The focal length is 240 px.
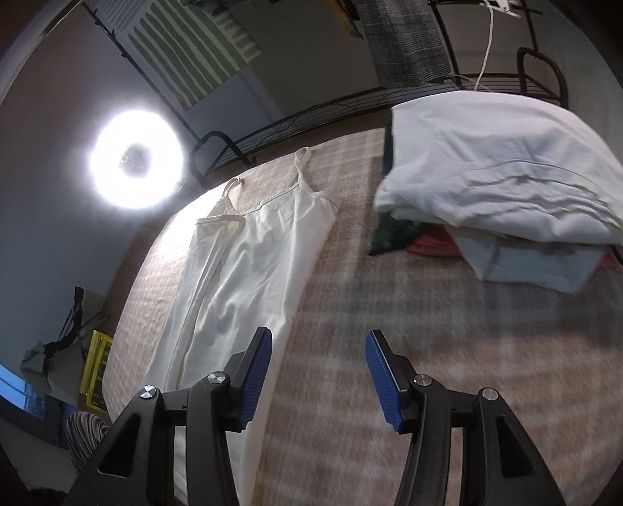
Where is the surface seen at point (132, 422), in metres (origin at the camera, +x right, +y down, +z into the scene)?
(-0.057, 0.047, 0.049)

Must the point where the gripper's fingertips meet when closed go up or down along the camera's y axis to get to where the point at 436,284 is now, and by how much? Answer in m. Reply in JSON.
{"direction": "up", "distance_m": 0.027}

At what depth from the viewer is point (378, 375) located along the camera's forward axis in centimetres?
8.9

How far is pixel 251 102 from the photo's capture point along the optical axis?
1.224 metres

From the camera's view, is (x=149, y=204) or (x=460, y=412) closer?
(x=460, y=412)

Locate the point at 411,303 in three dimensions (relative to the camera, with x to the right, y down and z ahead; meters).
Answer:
(0.070, 0.023, 0.163)

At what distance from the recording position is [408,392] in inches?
2.74

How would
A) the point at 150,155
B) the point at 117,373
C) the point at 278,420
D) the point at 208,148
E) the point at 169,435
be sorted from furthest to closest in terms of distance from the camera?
the point at 208,148
the point at 150,155
the point at 117,373
the point at 278,420
the point at 169,435

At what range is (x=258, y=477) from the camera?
13.2 cm

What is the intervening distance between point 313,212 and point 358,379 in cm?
18.2

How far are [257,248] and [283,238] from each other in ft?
0.121

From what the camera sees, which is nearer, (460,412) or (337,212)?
(460,412)

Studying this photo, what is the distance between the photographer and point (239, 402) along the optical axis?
0.070 metres

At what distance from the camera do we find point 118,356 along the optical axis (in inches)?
17.24

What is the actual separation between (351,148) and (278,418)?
0.340 m

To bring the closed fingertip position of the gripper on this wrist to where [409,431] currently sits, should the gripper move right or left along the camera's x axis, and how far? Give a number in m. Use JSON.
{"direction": "right", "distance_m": 0.030}

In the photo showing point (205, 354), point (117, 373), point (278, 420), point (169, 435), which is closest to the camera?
point (169, 435)

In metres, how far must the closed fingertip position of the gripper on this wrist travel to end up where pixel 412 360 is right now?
0.067

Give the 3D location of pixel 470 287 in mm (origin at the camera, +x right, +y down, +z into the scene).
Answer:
(111, 11, 147)

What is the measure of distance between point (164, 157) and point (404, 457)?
30.39 inches

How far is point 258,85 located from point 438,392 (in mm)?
1601

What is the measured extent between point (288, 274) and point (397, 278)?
0.103 metres

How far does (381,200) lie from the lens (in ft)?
0.461

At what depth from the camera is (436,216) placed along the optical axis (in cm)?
12.9

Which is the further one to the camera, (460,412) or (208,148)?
(208,148)

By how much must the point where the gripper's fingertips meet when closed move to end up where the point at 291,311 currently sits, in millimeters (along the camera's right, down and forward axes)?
(-21, -2, 79)

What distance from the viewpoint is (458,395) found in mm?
68
